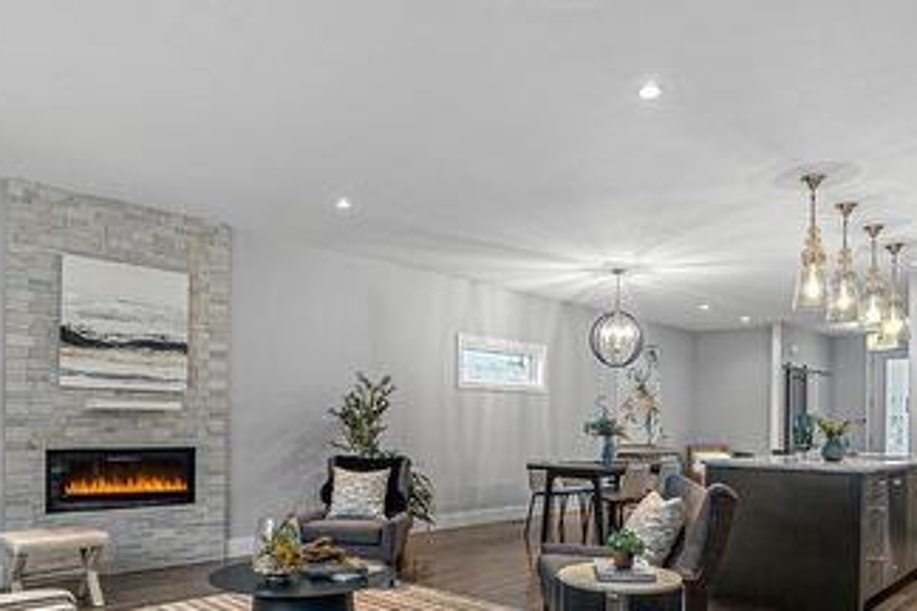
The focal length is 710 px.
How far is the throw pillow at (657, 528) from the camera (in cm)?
341.0
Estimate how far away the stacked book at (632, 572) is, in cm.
282.6
